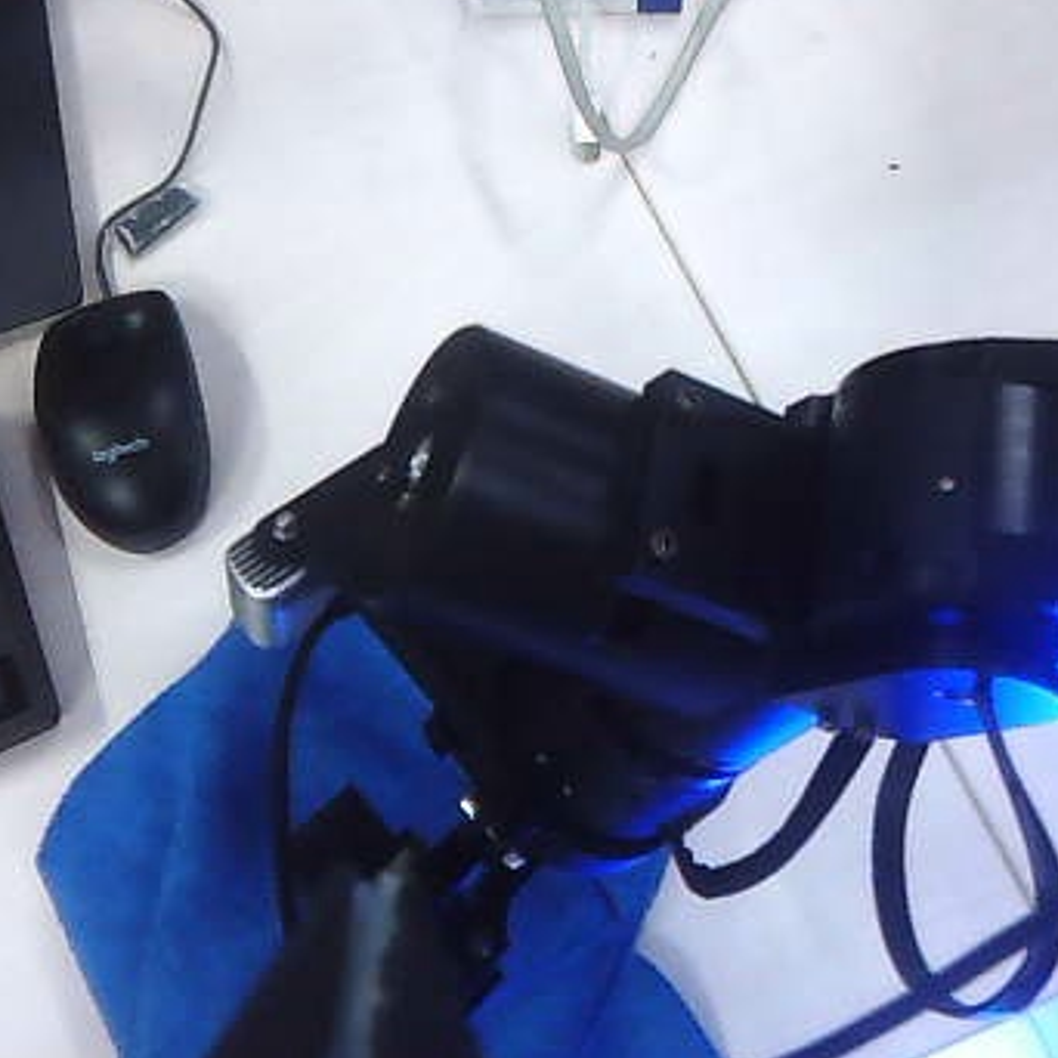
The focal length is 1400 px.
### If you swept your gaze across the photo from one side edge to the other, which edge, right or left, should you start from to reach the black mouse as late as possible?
Right.

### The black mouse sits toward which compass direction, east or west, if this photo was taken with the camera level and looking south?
East.

